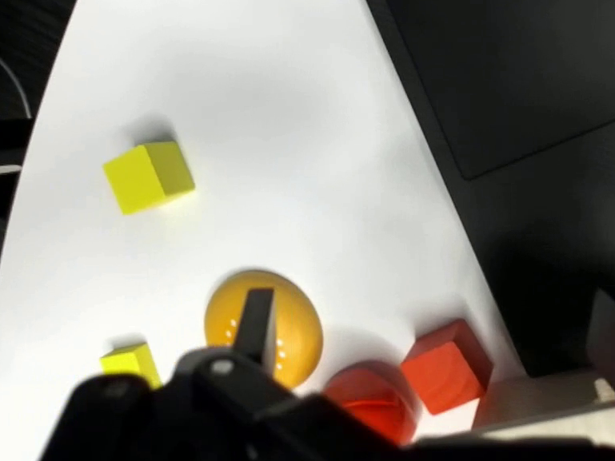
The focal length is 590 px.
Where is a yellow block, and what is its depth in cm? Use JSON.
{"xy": [147, 173], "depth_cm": 29.2}
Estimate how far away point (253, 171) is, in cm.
30.0
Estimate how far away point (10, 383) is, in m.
0.413
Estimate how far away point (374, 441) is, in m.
0.088
